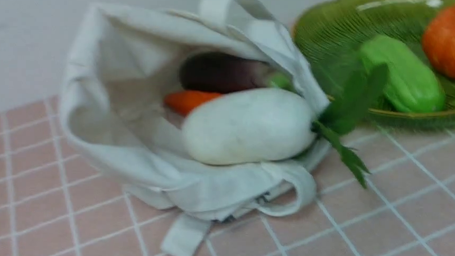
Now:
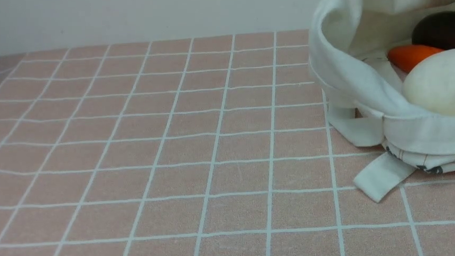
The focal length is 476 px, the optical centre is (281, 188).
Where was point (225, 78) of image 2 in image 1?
[6, 166]
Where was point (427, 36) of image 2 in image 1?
[191, 80]
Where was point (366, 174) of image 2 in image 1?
[171, 239]
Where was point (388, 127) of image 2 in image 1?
[171, 197]
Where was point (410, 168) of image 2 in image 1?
[209, 221]
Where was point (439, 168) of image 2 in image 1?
[231, 217]
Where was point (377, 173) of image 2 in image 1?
[181, 235]
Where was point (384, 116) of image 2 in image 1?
[162, 190]
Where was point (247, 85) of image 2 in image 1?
[31, 168]
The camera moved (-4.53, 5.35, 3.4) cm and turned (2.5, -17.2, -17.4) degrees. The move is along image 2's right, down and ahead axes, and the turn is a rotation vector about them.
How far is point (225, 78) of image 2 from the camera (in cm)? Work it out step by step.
In image 1: (6, 166)
Lens distortion: small
With the camera's turn undone = (6, 166) rotated by (-2.5, 17.2, 17.4) degrees = (185, 136)
Disparity in y = 136 − 78 = 58 px
Pixels from centre = 136 − 188 = -52 px
Depth = (focal length × move down − pixels from centre × move ahead) / disparity = (476 × 5.35 − (-52) × 3.4) / 58 = (2546.6 − (-176.8)) / 58 = 2723.4 / 58 = 47.0 cm
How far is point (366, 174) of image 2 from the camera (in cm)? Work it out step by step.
In image 1: (171, 239)
Lens distortion: small
With the camera's turn undone = (171, 239) rotated by (-2.5, 17.2, 17.4) degrees = (301, 245)
Disparity in y = 245 − 174 = 71 px
Pixels from centre = 245 − 188 = 57 px
Depth = (focal length × move down − pixels from centre × move ahead) / disparity = (476 × 5.35 − 57 × 3.4) / 71 = (2546.6 − 193.8) / 71 = 2352.8 / 71 = 33.1 cm
